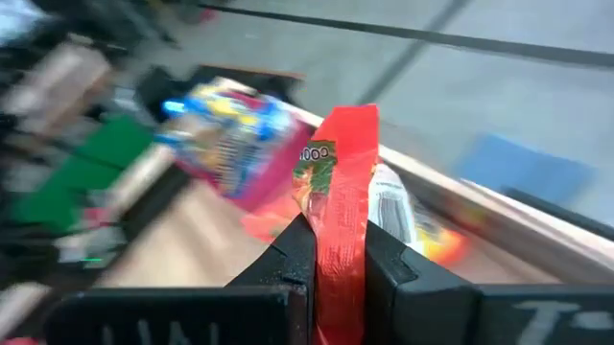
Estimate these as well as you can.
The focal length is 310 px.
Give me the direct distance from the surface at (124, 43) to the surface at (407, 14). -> about 3.08 m
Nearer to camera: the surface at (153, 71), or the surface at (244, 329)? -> the surface at (244, 329)
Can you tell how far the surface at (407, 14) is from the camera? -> about 1.88 m
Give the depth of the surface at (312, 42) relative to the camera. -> about 2.22 m
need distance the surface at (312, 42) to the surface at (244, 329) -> about 2.37 m
